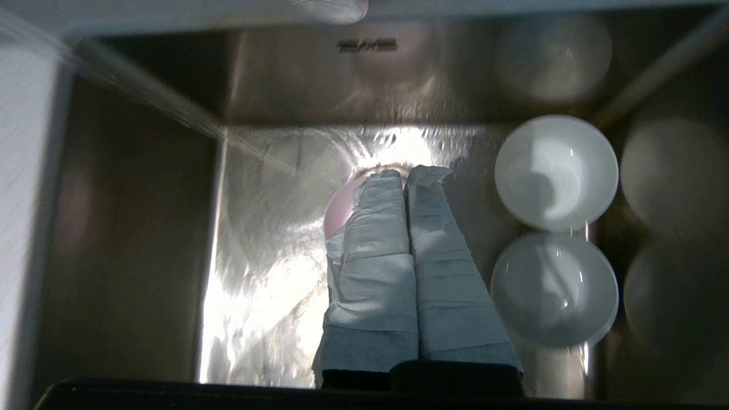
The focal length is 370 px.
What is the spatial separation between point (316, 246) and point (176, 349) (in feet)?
0.695

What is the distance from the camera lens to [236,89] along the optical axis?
15.88 inches

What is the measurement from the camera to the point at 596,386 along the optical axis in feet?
1.262

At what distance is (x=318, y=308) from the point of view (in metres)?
0.455

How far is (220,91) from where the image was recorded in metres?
0.412

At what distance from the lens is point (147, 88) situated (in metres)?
0.381

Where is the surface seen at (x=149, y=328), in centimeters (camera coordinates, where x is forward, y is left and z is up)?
(40.7, 24.3, -13.6)

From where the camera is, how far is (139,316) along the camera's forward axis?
1.284 ft

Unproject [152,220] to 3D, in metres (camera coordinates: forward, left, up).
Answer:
(0.402, 0.236, -0.015)

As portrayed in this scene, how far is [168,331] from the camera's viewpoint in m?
0.435

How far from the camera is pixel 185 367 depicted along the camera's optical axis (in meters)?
0.460

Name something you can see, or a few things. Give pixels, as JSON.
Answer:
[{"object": "pink bowl", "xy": [340, 208]}]
